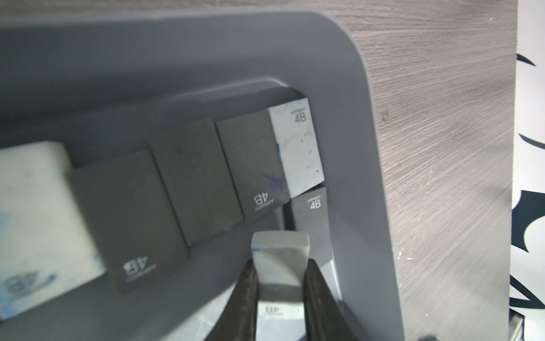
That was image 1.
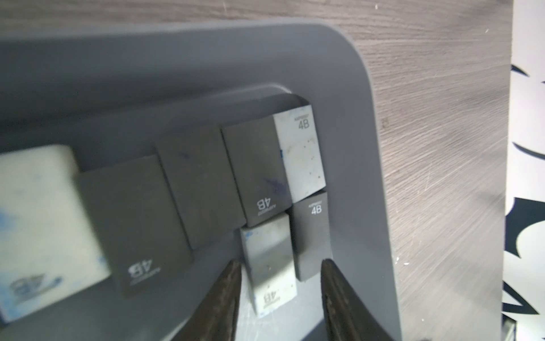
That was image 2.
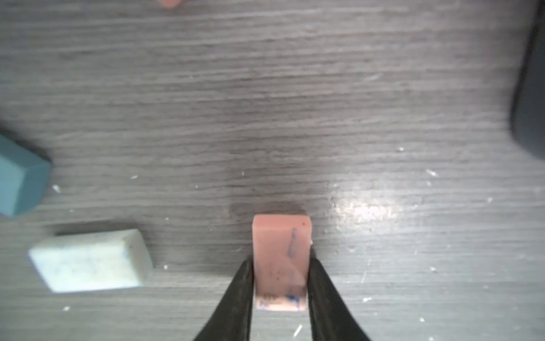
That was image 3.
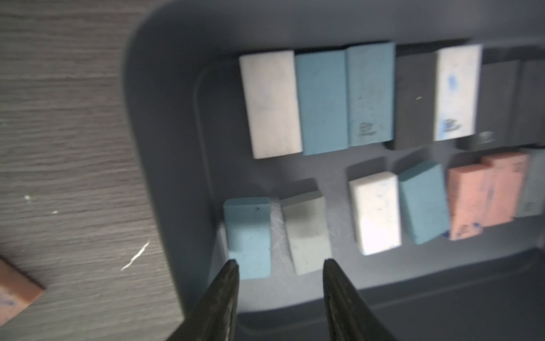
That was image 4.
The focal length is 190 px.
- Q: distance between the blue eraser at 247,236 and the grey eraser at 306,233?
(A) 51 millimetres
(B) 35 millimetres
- (B)
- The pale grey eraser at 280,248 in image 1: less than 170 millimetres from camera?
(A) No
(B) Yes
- (B)
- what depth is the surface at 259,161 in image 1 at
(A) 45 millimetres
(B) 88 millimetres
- (B)
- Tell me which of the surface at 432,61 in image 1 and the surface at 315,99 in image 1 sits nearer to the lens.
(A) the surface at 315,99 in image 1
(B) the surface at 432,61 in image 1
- (A)
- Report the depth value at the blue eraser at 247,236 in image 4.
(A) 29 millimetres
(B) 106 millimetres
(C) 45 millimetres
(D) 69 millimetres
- (B)
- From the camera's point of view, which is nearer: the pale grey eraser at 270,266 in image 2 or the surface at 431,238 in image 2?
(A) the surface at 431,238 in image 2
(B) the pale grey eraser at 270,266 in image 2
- (B)
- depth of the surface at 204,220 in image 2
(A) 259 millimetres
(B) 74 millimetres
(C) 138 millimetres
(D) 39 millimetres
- (B)
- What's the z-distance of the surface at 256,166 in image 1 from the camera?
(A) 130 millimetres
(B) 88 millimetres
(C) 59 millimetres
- (B)
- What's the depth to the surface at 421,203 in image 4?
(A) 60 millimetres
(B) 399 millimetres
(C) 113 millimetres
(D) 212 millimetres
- (C)
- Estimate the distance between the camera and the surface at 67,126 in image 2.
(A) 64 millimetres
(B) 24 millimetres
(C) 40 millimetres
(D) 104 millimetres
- (A)
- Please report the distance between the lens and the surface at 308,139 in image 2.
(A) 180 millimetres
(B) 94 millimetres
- (B)
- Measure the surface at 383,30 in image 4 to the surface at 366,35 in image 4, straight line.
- 6 millimetres.
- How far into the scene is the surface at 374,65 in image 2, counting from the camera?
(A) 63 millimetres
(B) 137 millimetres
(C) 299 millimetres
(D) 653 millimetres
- (B)
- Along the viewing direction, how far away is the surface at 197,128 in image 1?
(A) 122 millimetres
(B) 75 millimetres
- (B)
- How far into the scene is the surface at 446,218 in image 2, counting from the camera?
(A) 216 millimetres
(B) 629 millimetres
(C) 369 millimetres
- (A)
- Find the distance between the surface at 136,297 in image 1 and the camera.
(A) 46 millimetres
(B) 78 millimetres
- (B)
